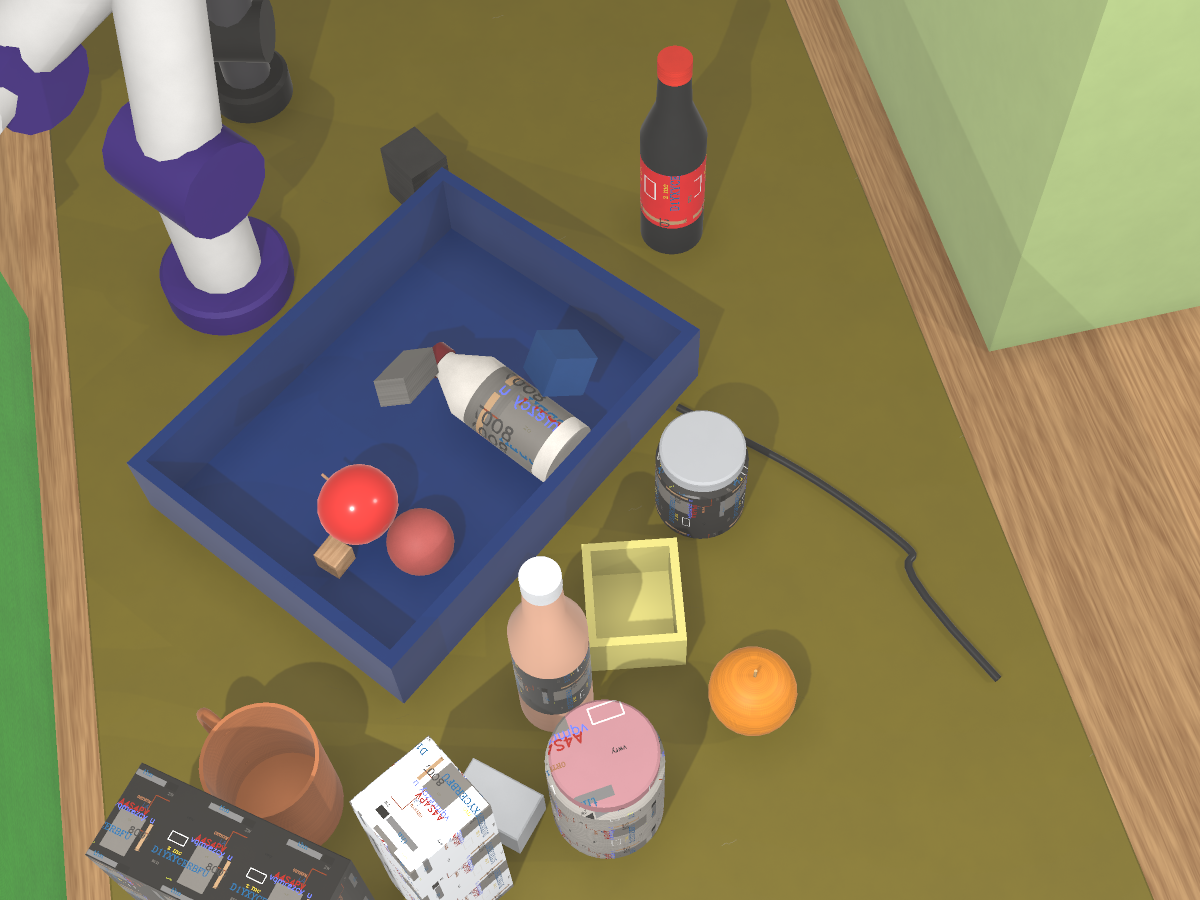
Which has the larger depth value, the cube at [560, 362] or the jar at [606, 778]?
A) the jar B) the cube
-> B)
How much distance lies between the point at [814, 58] and the cube at [560, 362], point to point?
A) 0.31 meters B) 3.11 meters C) 1.43 meters D) 0.66 meters
-> C)
how much further is the bottle at [673, 159] than the point at [603, 810] from the cam
A) 0.57 meters B) 0.27 meters
-> B)
Guess how far the mug at [272, 769] is from the lens.
A) 1.26 meters B) 2.32 meters
-> A)
Is the point at [675, 321] less than 2 meters from the camera?
A) No B) Yes
-> B)
